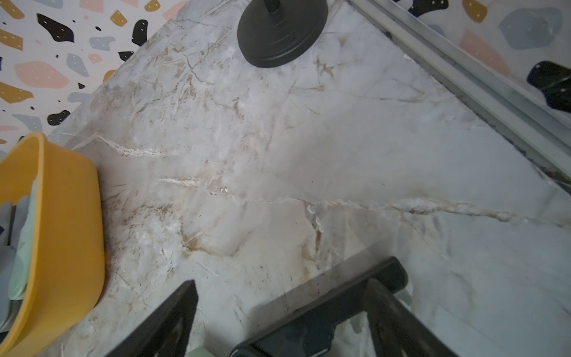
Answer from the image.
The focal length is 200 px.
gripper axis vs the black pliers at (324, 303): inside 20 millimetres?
no
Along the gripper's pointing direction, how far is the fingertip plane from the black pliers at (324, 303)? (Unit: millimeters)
I'd say 23 millimetres.
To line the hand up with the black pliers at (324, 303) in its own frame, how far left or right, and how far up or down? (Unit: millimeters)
You'd move 29 millimetres to the right and 44 millimetres down.
